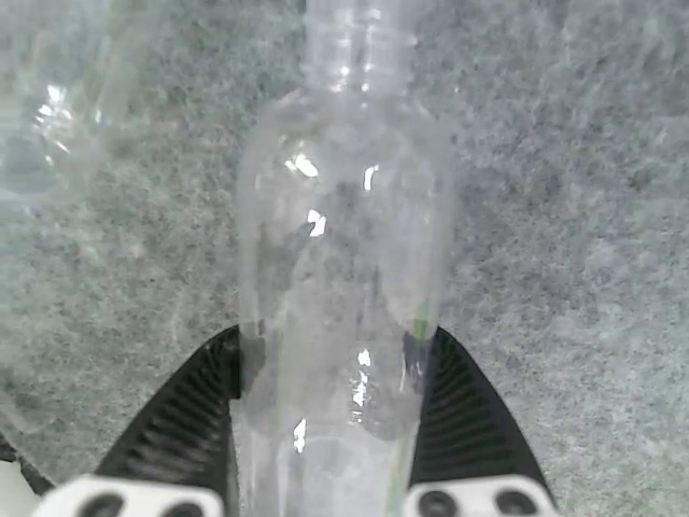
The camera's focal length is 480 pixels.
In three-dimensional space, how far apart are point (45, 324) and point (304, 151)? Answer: 4 inches
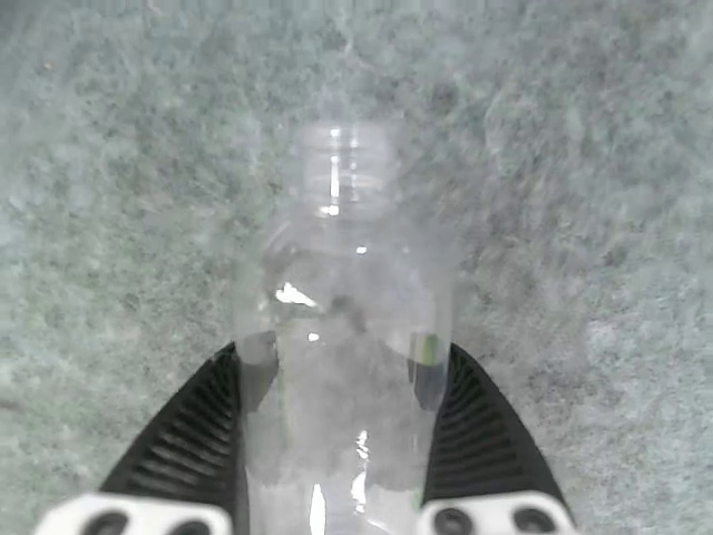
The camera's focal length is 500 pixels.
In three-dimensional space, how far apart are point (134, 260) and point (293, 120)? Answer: 2 inches
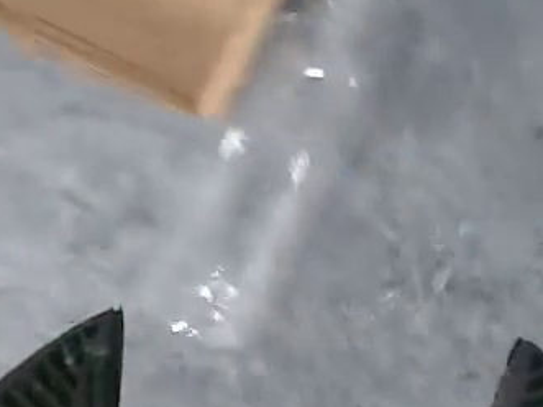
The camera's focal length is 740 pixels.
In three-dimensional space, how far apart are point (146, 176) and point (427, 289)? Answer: 4 inches
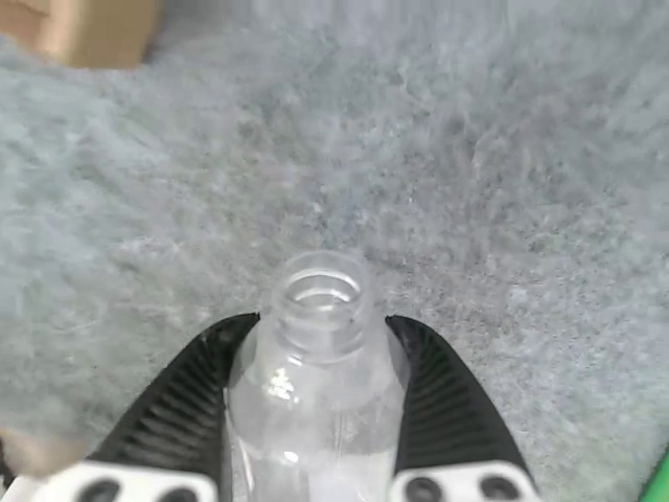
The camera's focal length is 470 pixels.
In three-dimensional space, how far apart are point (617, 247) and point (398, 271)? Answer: 3 inches
